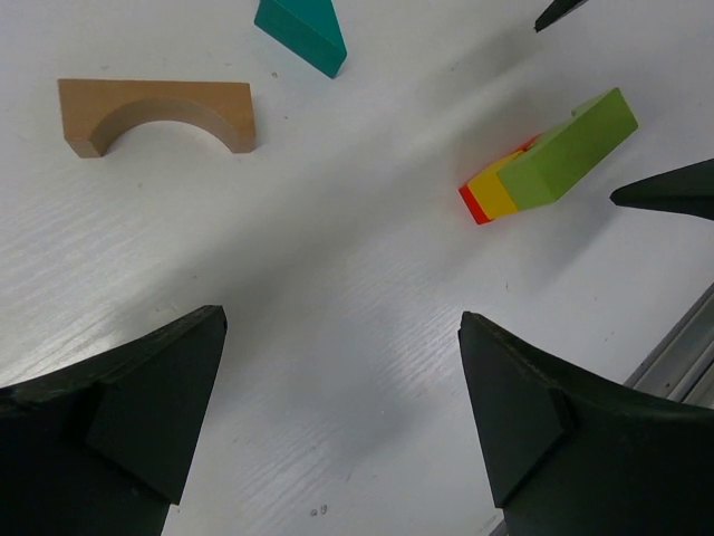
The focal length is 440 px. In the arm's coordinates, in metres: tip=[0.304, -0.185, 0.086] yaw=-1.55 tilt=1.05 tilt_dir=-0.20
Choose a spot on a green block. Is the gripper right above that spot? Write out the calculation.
Green block: pixel (304, 25)
Going straight down, the gripper lands at: (292, 322)
Gap right in the picture ≈ -0.004 m
Gap up in the picture ≈ 0.140 m
Picture right, in the arm's axes = (cos(yaw), sin(yaw)) = (cos(-1.55), sin(-1.55)) = (0.021, -1.000)
Picture up, in the arm's axes = (-sin(yaw), cos(yaw)) = (1.000, 0.021)
Move = gap right × picture right + gap up × picture up = -0.004 × (0.021, -1.000) + 0.140 × (1.000, 0.021) = (0.140, 0.007) m
Target = tip + move = (0.304, -0.185) + (0.140, 0.007) = (0.444, -0.178) m
Length of the move = √(0.140² + 0.007²) = 0.140 m
Lined up (within 0.02 m)? 0.140 ≥ 0.02, so no
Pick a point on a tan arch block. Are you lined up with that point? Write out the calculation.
Tan arch block: pixel (100, 108)
Going straight down, the gripper lands at: (292, 322)
Gap right in the picture ≈ -0.086 m
Gap up in the picture ≈ 0.084 m
Picture right, in the arm's axes = (cos(yaw), sin(yaw)) = (cos(-1.55), sin(-1.55)) = (0.021, -1.000)
Picture up, in the arm's axes = (-sin(yaw), cos(yaw)) = (1.000, 0.021)
Move = gap right × picture right + gap up × picture up = -0.086 × (0.021, -1.000) + 0.084 × (1.000, 0.021) = (0.082, 0.088) m
Target = tip + move = (0.304, -0.185) + (0.082, 0.088) = (0.386, -0.097) m
Length of the move = √(0.082² + 0.088²) = 0.120 m
Lined up (within 0.02 m)? 0.120 ≥ 0.02, so no
